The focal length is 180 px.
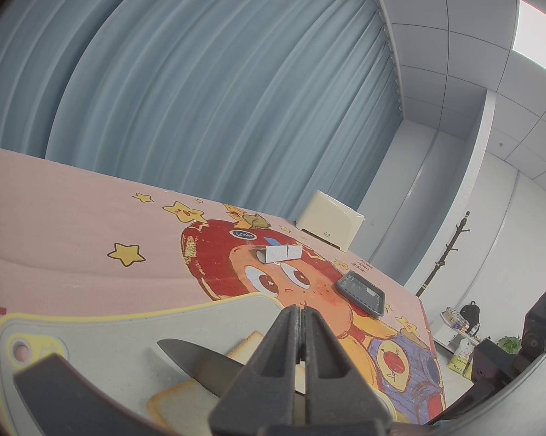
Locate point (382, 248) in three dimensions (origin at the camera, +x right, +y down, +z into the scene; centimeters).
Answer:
(170.9, 49.0, 243.9)

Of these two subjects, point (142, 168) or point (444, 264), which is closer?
point (142, 168)

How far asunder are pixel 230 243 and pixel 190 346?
218mm

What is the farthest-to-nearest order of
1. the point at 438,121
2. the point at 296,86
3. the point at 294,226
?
the point at 438,121 > the point at 296,86 > the point at 294,226

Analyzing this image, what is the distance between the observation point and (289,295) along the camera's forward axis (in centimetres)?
23.4

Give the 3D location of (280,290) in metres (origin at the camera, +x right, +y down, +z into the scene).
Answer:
(0.009, 0.102, 0.237)

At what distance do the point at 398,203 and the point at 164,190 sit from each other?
2.968m

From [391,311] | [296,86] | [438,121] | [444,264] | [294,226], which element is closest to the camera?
[391,311]

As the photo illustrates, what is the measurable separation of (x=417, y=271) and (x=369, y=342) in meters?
1.577

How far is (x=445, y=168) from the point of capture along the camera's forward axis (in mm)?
1904

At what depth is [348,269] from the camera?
47.0cm

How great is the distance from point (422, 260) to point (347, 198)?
1276 millimetres

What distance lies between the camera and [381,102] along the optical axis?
169.5cm

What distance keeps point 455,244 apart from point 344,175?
1.834 metres

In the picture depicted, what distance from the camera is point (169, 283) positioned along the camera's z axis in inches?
6.16

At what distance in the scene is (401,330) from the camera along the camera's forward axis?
249 millimetres

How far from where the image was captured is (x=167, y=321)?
11.6cm

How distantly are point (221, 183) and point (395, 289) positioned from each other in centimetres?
98.5

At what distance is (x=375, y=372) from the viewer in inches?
5.56

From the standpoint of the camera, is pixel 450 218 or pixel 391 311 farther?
pixel 450 218

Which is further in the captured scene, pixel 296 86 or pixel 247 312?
pixel 296 86

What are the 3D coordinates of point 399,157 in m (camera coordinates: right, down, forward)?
(2.049, -1.019, 2.401)

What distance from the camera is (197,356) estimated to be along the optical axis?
0.081 m
